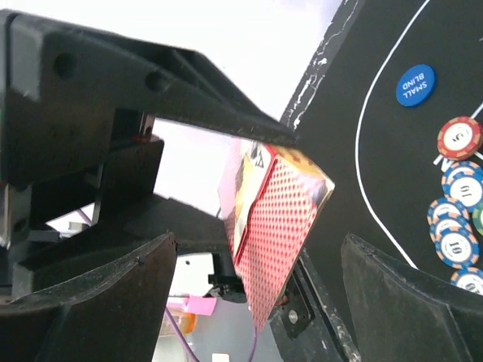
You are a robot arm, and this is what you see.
Question: Along the line the hand is pointing, how far ahead of the fingertips does the red-patterned-back playing card at (273, 190) lie in m? Reply in plain English.
Answer: Measured along the approach axis, the fingertips are short of the red-patterned-back playing card at (273, 190) by 0.014 m.

Question: Please report the left/right offset of the red-patterned-back playing card at (273, 190) from the gripper. In m, please. Reply in plain English.
Answer: The TCP must translate sideways to align with the red-patterned-back playing card at (273, 190), by 0.007 m to the right.

